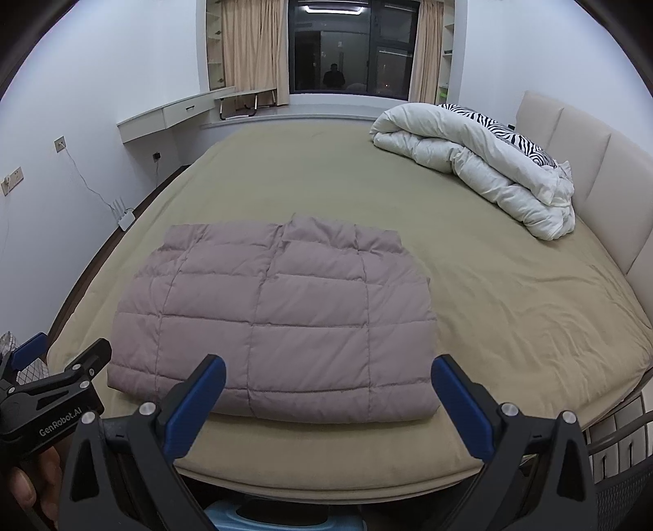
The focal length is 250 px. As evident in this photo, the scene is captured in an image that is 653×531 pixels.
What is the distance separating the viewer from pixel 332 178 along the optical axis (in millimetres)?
726

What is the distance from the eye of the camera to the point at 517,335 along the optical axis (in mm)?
378

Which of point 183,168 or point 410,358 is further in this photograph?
point 183,168

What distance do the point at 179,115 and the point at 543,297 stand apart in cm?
218.8

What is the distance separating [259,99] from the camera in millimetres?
2134

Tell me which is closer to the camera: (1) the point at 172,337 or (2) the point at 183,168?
(1) the point at 172,337

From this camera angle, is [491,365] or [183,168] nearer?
[491,365]

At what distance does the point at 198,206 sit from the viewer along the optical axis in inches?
23.56

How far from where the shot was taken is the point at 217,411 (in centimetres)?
27.5

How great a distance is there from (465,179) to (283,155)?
67.6 cm

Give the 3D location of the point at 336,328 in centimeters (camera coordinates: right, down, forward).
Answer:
(1.2, 5.6, 31.9)

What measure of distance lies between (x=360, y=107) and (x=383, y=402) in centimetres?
288.8

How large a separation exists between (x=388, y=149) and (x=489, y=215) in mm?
536

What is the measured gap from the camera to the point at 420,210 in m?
0.63

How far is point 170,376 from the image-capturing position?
26.6 cm

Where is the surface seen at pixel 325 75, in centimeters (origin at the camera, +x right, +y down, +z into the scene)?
(-2.0, -238.3, 213.1)

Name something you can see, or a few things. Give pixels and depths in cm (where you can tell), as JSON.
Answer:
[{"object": "zebra-striped pillow", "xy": [510, 135], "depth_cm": 61.4}, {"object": "white rolled duvet", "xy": [469, 159], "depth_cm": 68.5}, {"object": "white wall-mounted desk", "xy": [172, 114], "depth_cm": 119.1}, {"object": "padded beige headboard", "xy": [592, 163]}, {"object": "dark window", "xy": [351, 45]}]

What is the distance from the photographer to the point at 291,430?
290 mm
